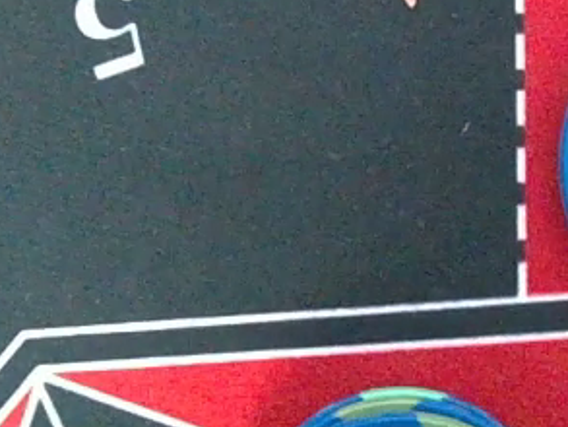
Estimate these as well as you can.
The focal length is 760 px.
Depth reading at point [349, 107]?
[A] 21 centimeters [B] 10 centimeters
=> [B]
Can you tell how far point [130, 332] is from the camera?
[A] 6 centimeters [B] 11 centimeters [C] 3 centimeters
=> [B]
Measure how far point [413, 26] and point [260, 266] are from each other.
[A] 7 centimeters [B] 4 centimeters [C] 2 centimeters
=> [B]
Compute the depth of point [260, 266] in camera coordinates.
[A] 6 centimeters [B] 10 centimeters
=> [B]
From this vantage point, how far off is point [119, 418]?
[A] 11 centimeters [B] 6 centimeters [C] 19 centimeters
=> [A]
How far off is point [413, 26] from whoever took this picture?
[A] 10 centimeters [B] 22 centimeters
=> [A]
